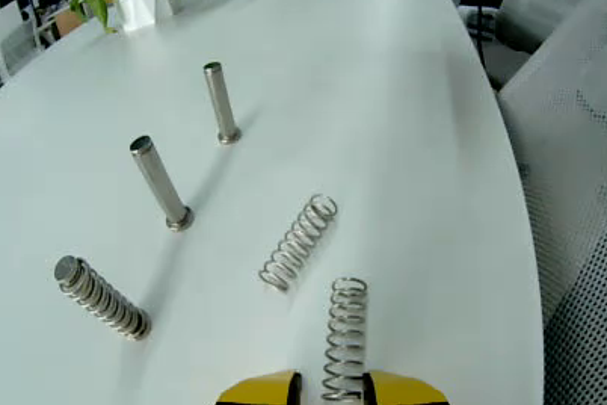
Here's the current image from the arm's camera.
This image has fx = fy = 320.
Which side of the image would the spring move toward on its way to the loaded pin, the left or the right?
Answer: left
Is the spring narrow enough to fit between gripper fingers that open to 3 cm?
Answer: yes
